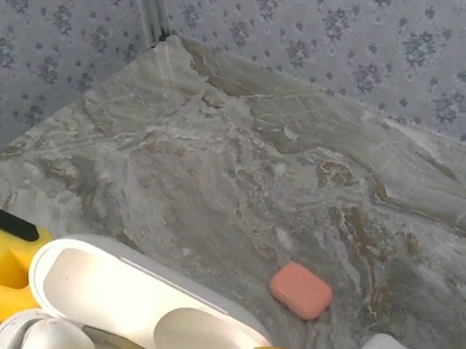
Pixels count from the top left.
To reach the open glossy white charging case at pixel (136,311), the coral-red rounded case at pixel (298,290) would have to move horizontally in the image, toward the left.
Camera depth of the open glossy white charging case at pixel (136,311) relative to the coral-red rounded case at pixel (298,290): closer.
